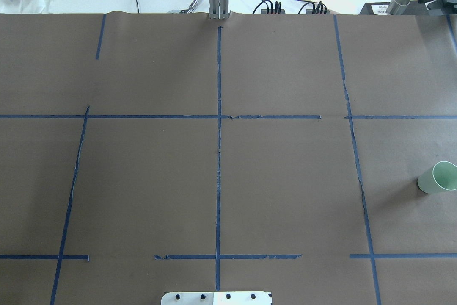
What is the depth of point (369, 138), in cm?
87.7
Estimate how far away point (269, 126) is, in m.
0.890
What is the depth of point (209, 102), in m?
0.919
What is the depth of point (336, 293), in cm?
73.0
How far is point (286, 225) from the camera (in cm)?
78.6
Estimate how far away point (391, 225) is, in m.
0.790
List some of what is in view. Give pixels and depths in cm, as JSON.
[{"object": "silver metal cylinder", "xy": [395, 7], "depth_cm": 107.6}, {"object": "aluminium frame post", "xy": [218, 9], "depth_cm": 98.9}]
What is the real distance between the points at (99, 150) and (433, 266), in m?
0.957
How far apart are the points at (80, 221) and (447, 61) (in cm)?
124.3
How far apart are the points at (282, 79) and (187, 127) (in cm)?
34.7
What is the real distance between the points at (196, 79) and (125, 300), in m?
0.653
